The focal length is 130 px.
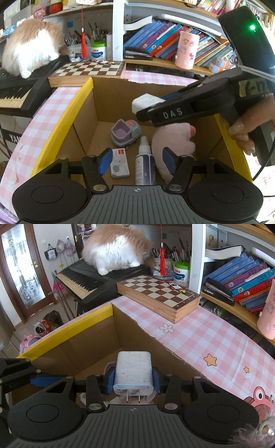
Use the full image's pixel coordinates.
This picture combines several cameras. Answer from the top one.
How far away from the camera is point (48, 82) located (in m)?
0.393

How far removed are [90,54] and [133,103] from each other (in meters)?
0.519

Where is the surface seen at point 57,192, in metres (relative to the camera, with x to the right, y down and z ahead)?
(-0.042, 0.038, 0.049)

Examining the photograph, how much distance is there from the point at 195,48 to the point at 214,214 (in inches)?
22.23

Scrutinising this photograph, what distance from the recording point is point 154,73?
522 millimetres

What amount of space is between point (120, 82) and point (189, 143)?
16.1 centimetres

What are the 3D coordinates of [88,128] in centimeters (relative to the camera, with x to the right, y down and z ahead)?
(-9.6, 1.9, 23.6)

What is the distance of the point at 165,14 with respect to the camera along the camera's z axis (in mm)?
385

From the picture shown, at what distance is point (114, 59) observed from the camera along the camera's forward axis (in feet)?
1.629

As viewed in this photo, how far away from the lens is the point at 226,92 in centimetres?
8.2

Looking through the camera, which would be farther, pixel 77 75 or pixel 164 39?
pixel 164 39

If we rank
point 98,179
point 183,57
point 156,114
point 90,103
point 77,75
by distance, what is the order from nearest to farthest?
point 98,179 → point 156,114 → point 90,103 → point 77,75 → point 183,57

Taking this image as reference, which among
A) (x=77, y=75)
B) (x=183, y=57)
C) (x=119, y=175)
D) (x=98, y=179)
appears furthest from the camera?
(x=183, y=57)

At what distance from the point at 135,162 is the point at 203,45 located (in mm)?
607

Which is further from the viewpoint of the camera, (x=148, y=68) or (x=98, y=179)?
(x=148, y=68)

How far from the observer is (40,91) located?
359 millimetres

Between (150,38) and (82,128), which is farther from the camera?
(150,38)

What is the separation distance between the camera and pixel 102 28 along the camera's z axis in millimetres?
581

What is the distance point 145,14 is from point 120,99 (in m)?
0.617

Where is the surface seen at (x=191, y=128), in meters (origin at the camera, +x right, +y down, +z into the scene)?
(0.088, 0.016, 0.197)

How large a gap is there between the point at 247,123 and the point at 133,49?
0.547 m

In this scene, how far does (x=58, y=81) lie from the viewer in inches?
15.40

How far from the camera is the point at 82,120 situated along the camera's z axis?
204 millimetres
